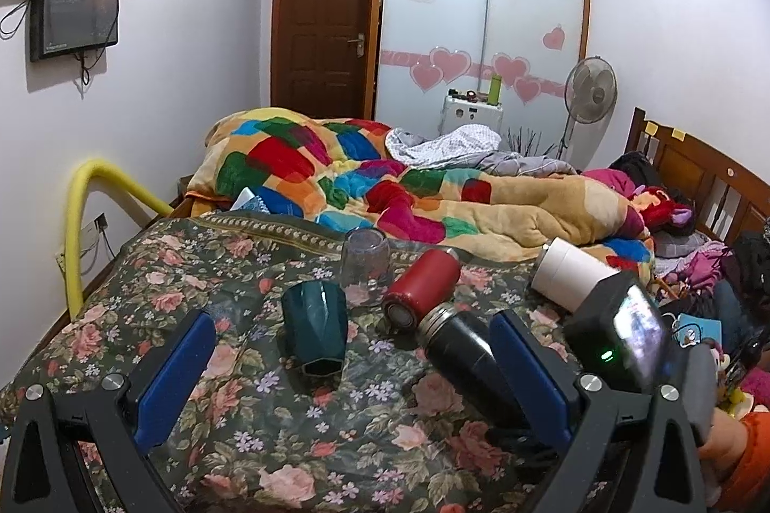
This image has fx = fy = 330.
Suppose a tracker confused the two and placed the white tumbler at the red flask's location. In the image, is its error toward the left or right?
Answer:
left
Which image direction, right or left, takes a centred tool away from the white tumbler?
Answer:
left
